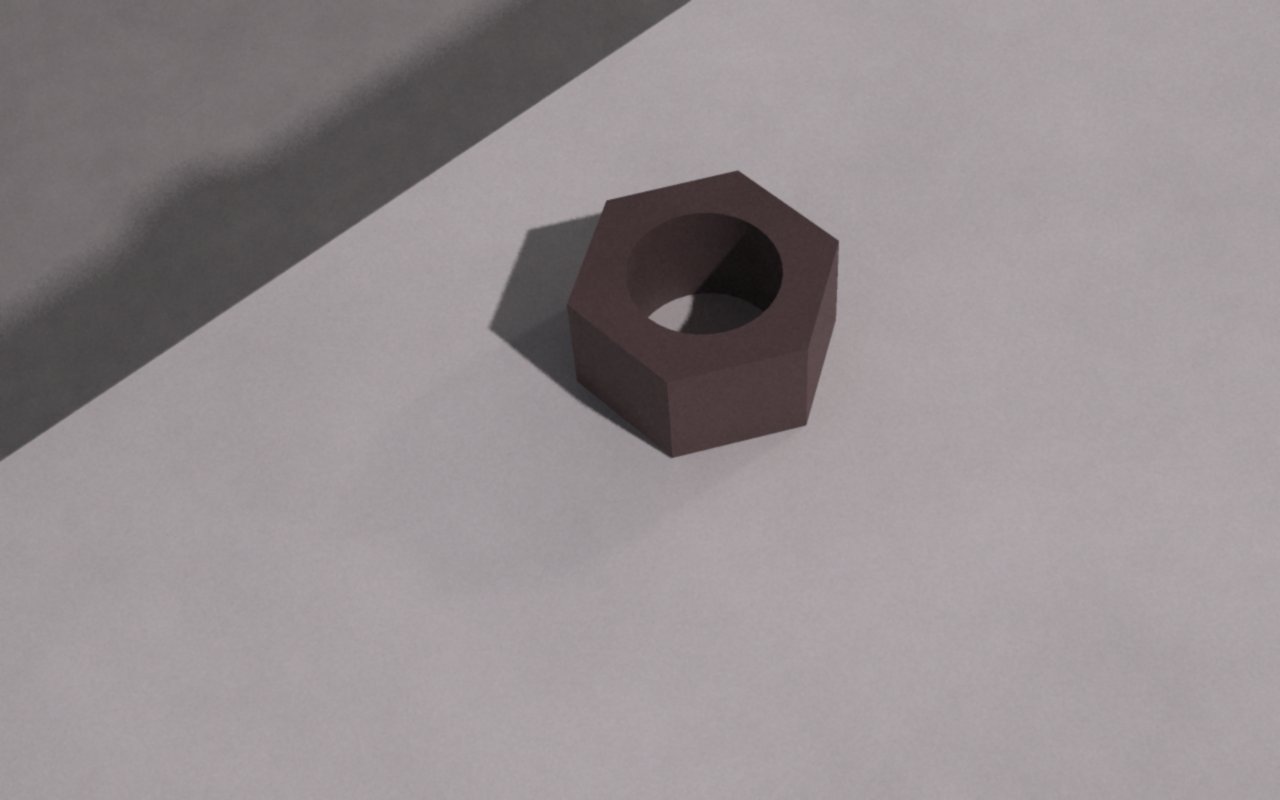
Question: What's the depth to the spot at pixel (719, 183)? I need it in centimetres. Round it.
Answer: 33cm

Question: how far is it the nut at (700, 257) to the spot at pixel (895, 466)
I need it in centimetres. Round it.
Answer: 5cm

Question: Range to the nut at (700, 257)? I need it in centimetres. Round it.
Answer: 33cm

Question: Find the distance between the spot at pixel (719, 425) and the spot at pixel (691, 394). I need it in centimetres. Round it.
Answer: 1cm

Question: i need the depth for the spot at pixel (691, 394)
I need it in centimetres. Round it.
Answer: 31cm

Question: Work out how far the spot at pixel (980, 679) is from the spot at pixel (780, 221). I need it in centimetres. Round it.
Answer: 8cm

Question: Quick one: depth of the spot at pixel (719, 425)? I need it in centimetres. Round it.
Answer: 32cm

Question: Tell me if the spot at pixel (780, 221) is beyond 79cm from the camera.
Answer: no

